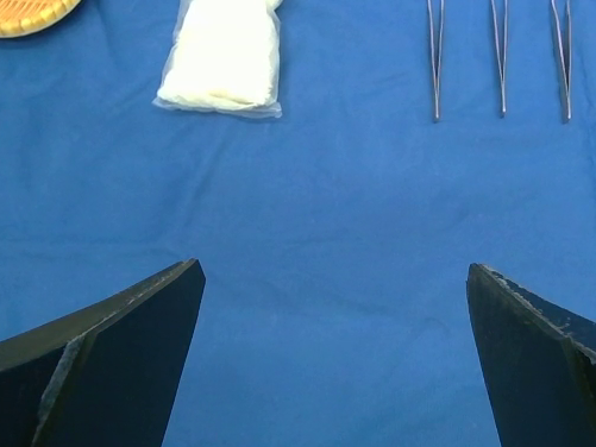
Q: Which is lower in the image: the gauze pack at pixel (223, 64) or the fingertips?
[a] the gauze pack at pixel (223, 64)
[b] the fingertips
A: [b]
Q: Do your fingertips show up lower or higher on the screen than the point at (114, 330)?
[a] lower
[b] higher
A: [b]
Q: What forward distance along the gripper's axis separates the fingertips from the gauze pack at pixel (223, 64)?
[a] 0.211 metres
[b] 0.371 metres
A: [a]
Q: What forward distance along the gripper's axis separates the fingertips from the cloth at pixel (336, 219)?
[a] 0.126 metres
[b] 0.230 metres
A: [a]
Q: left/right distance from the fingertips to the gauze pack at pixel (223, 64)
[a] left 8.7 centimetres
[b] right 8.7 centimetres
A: [a]
